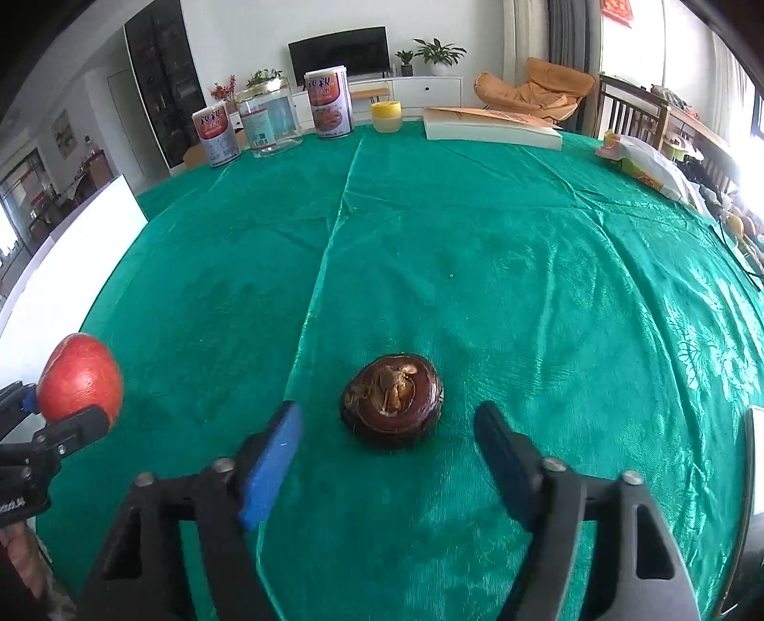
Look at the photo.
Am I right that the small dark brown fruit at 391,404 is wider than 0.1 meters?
No
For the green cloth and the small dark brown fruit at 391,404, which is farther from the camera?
The green cloth
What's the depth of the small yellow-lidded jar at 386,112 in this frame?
0.358 meters
